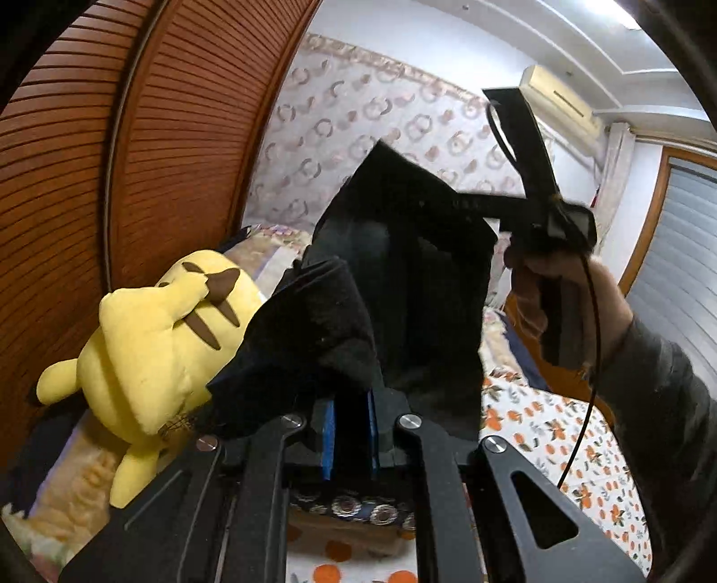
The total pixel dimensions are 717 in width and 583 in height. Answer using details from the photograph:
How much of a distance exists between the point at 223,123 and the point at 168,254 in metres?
0.42

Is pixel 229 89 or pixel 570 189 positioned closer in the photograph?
pixel 229 89

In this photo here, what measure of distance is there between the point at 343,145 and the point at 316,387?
189.1 centimetres

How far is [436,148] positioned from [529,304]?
1.77 meters

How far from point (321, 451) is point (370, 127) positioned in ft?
6.34

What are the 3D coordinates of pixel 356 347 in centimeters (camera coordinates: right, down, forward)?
(0.2, 1.7, 10.5)

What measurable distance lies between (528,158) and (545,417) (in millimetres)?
382

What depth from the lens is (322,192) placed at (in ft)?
5.92

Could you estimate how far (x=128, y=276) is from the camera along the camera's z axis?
48.6 centimetres

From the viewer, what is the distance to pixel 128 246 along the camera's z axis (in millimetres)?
457

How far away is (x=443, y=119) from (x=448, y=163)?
0.32 m

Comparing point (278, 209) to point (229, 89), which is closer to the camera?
point (229, 89)

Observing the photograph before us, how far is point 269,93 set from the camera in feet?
2.52

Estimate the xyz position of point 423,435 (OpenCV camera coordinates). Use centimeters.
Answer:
(2.0, 3.8, 7.1)

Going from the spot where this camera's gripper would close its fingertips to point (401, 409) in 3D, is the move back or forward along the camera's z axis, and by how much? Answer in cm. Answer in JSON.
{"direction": "back", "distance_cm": 4.3}

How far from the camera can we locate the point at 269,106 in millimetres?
817

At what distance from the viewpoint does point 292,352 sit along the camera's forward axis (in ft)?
0.34

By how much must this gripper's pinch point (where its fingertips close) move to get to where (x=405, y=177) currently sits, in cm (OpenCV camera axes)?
(4.2, -13.5, 7.0)

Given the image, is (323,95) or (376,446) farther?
(323,95)

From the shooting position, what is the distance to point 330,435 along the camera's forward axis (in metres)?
0.08

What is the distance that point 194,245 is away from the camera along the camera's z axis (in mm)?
779

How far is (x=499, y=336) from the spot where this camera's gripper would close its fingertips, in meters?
1.21

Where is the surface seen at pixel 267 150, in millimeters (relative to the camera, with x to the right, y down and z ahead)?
(-598, -1085, 1669)

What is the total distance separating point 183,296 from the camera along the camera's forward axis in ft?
1.08

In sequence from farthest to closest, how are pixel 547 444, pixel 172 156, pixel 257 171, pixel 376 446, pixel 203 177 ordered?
1. pixel 257 171
2. pixel 203 177
3. pixel 172 156
4. pixel 547 444
5. pixel 376 446

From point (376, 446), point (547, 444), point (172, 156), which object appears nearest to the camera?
point (376, 446)

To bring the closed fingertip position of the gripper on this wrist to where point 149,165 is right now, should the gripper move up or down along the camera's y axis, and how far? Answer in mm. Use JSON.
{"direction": "up", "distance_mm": 342}
